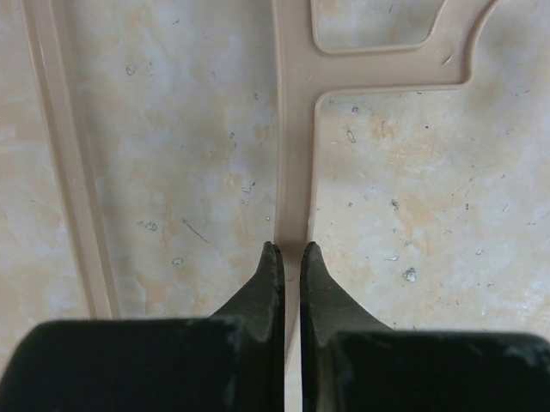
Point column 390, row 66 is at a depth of 161 mm.
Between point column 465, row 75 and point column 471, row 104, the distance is 16 mm.
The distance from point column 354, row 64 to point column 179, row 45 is 80 mm.
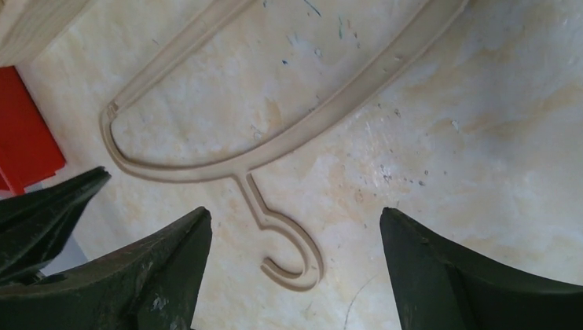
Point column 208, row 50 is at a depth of 247 mm.
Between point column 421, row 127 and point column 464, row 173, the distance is 32 mm.
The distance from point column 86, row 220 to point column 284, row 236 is 497 mm.
